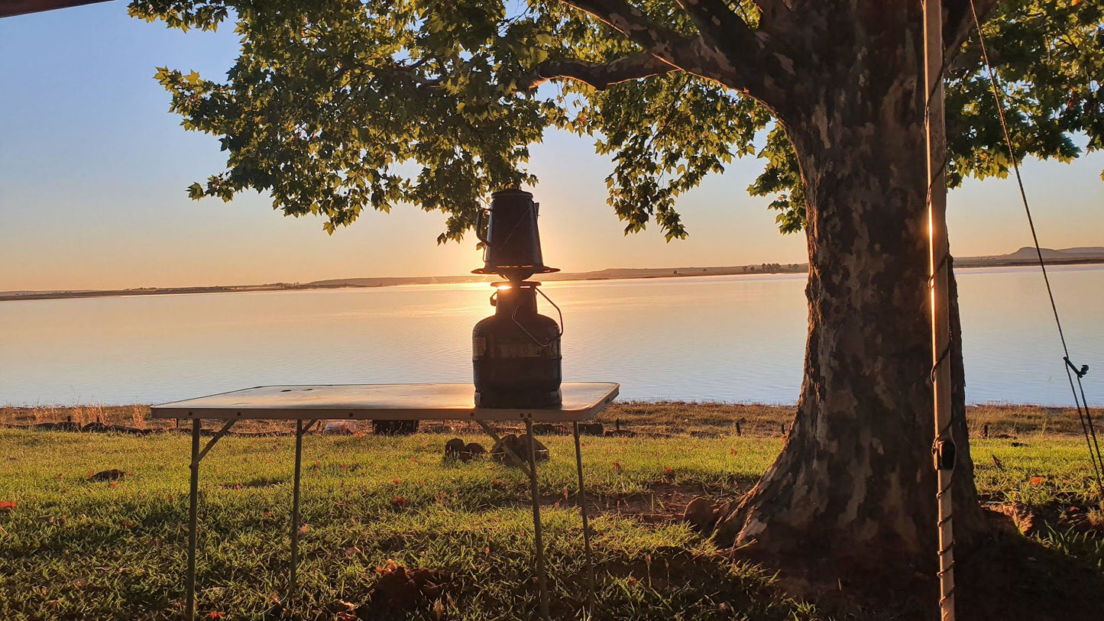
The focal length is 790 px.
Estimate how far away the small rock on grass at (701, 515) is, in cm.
565.6
